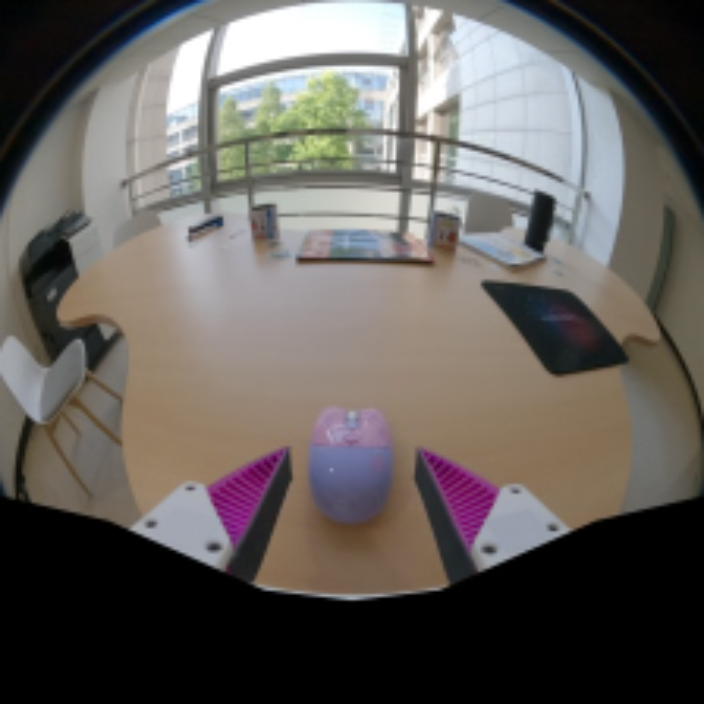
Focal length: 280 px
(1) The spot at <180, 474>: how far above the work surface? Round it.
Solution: Its height is 0 cm.
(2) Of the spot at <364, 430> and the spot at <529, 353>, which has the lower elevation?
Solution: It's the spot at <529, 353>.
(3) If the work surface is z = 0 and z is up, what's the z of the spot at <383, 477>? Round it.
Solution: It's 3 cm up.
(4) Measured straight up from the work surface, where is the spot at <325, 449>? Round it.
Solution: Its height is 3 cm.
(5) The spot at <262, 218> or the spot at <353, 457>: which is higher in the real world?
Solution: It's the spot at <262, 218>.
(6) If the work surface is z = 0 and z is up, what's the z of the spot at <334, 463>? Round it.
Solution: Its height is 3 cm.
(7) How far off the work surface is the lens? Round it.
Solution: The camera is at 21 cm.
